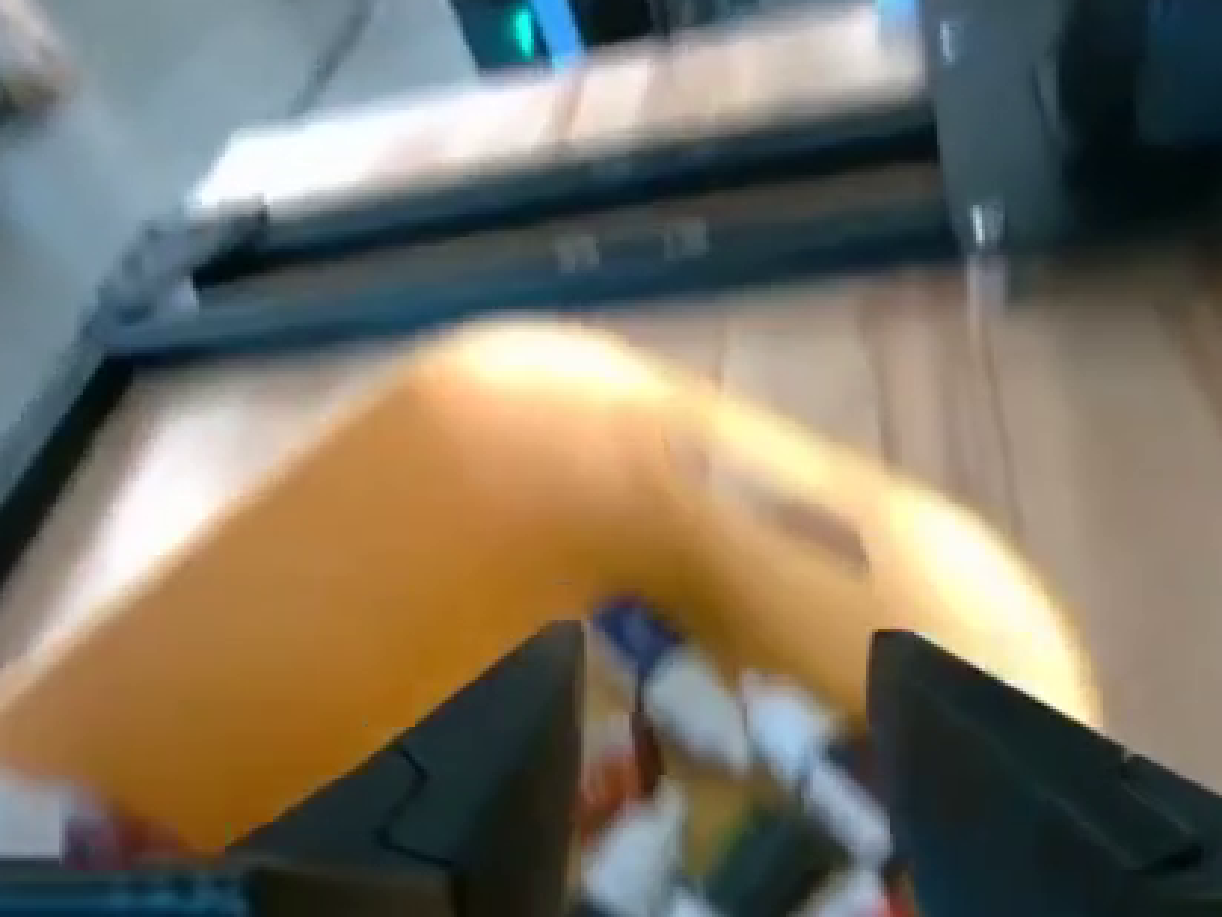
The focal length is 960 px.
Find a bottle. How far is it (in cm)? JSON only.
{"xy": [683, 695], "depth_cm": 18.5}
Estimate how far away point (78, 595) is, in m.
0.288
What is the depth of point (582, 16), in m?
1.353
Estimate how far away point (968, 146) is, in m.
0.276
